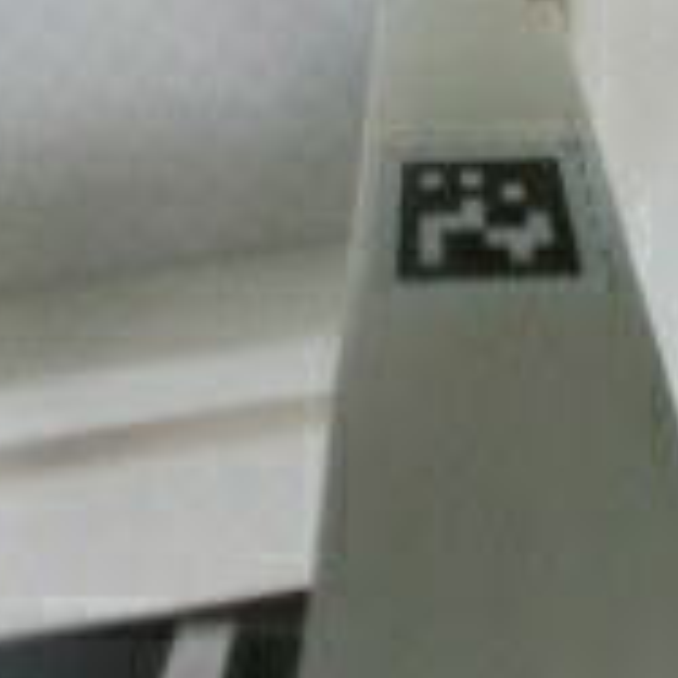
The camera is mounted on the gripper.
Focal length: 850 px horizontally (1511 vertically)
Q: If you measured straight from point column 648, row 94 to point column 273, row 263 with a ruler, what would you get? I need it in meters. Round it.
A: Around 0.08 meters, point to point.
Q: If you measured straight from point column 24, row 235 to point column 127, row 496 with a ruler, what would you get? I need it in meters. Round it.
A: Around 0.04 meters, point to point.
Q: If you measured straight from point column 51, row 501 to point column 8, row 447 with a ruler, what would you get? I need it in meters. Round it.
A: Around 0.01 meters, point to point.
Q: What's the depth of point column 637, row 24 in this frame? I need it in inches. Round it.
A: 6 inches or so.
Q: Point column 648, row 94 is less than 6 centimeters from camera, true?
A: no
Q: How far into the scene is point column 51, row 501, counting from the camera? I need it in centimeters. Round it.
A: Depth: 18 centimeters.
